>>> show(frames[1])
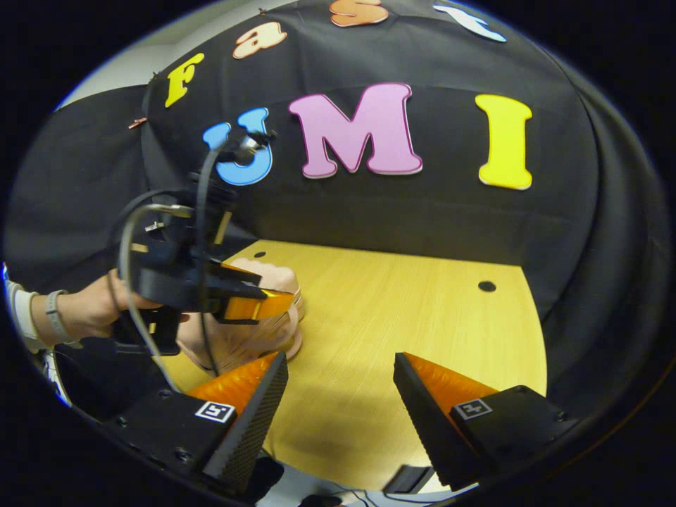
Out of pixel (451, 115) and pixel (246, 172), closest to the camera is pixel (451, 115).
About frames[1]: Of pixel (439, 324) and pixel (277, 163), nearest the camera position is pixel (439, 324).
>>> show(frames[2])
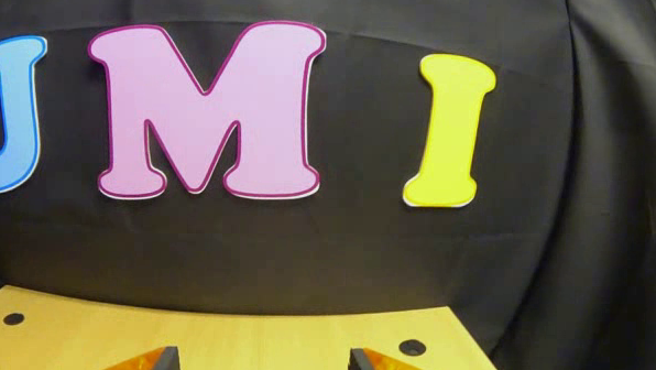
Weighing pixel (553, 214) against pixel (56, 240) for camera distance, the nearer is pixel (56, 240).
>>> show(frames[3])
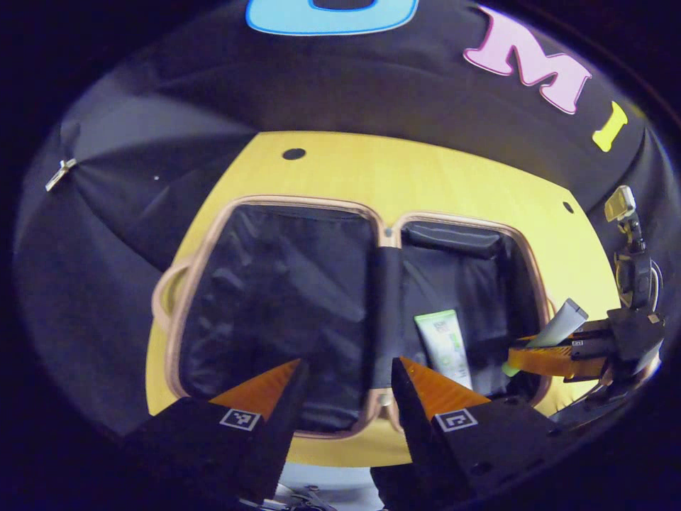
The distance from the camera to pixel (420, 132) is 0.445 m.
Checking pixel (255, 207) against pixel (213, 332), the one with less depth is pixel (213, 332).
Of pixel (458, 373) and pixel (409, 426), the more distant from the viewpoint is pixel (458, 373).
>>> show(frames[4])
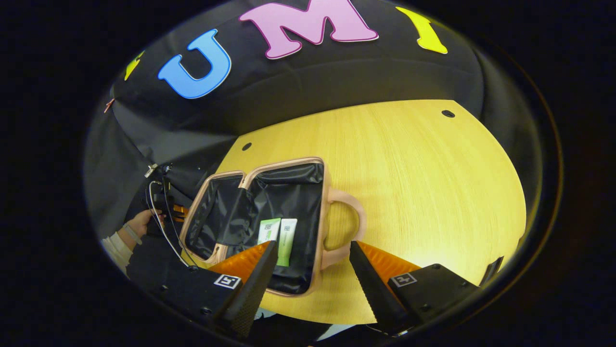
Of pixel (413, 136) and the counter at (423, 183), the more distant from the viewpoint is pixel (413, 136).
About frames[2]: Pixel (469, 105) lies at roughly 0.585 m from the camera.
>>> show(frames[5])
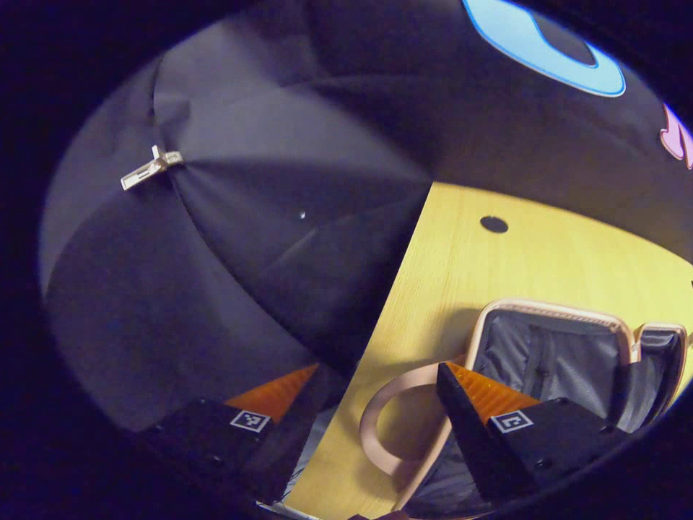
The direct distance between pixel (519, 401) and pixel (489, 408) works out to 0.018 m.
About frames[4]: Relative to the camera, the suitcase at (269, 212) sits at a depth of 0.354 m.
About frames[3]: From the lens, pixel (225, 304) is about 0.268 m away.
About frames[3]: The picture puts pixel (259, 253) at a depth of 0.311 m.
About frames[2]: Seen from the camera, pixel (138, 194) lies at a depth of 0.504 m.
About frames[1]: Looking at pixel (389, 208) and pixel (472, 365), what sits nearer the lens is pixel (472, 365).
